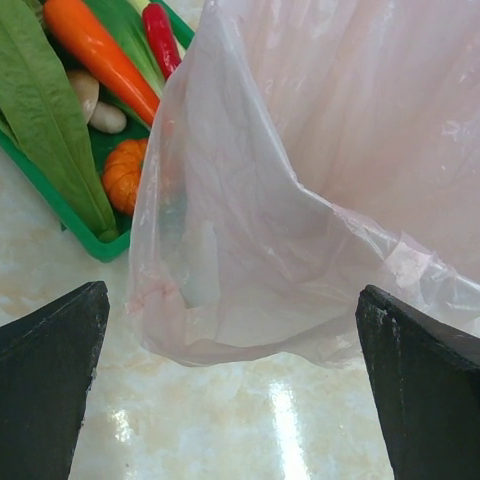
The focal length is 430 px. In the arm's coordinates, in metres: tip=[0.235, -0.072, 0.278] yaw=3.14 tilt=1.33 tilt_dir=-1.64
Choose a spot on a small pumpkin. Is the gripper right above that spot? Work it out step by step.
Small pumpkin: pixel (122, 167)
Where the gripper would land: (181, 353)
Error right in the picture ≈ -0.047 m
Error up in the picture ≈ 0.187 m
Picture right, in the arm's axes = (cos(yaw), sin(yaw)) = (cos(3.14), sin(3.14)) = (-1.000, 0.002)
Picture up, in the arm's axes = (-sin(yaw), cos(yaw)) = (-0.002, -1.000)
Move = error right × picture right + error up × picture up = -0.047 × (-1.000, 0.002) + 0.187 × (-0.002, -1.000) = (0.047, -0.187) m
Goal = tip + move = (0.235, -0.072) + (0.047, -0.187) = (0.282, -0.259) m
Length of the move = √(0.047² + (-0.187)²) = 0.193 m
Lined up (within 0.02 m)? 0.193 ≥ 0.02, so no
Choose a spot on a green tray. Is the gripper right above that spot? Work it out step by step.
Green tray: pixel (101, 250)
Where the gripper would land: (181, 353)
Error right in the picture ≈ -0.055 m
Error up in the picture ≈ 0.101 m
Picture right, in the arm's axes = (cos(yaw), sin(yaw)) = (cos(3.14), sin(3.14)) = (-1.000, 0.002)
Picture up, in the arm's axes = (-sin(yaw), cos(yaw)) = (-0.002, -1.000)
Move = error right × picture right + error up × picture up = -0.055 × (-1.000, 0.002) + 0.101 × (-0.002, -1.000) = (0.055, -0.101) m
Goal = tip + move = (0.235, -0.072) + (0.055, -0.101) = (0.290, -0.173) m
Length of the move = √(0.055² + (-0.101)²) = 0.115 m
Lined up (within 0.02 m)? 0.115 ≥ 0.02, so no
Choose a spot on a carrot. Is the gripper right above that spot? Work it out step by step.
Carrot: pixel (78, 30)
Where the gripper would land: (181, 353)
Error right in the picture ≈ -0.100 m
Error up in the picture ≈ 0.296 m
Picture right, in the arm's axes = (cos(yaw), sin(yaw)) = (cos(3.14), sin(3.14)) = (-1.000, 0.002)
Picture up, in the arm's axes = (-sin(yaw), cos(yaw)) = (-0.002, -1.000)
Move = error right × picture right + error up × picture up = -0.100 × (-1.000, 0.002) + 0.296 × (-0.002, -1.000) = (0.099, -0.296) m
Goal = tip + move = (0.235, -0.072) + (0.099, -0.296) = (0.334, -0.368) m
Length of the move = √(0.099² + (-0.296)²) = 0.312 m
Lined up (within 0.02 m)? 0.312 ≥ 0.02, so no
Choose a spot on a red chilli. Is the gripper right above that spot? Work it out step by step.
Red chilli: pixel (154, 25)
Where the gripper would land: (181, 353)
Error right in the picture ≈ -0.034 m
Error up in the picture ≈ 0.333 m
Picture right, in the arm's axes = (cos(yaw), sin(yaw)) = (cos(3.14), sin(3.14)) = (-1.000, 0.002)
Picture up, in the arm's axes = (-sin(yaw), cos(yaw)) = (-0.002, -1.000)
Move = error right × picture right + error up × picture up = -0.034 × (-1.000, 0.002) + 0.333 × (-0.002, -1.000) = (0.033, -0.333) m
Goal = tip + move = (0.235, -0.072) + (0.033, -0.333) = (0.268, -0.405) m
Length of the move = √(0.033² + (-0.333)²) = 0.335 m
Lined up (within 0.02 m)? 0.335 ≥ 0.02, so no
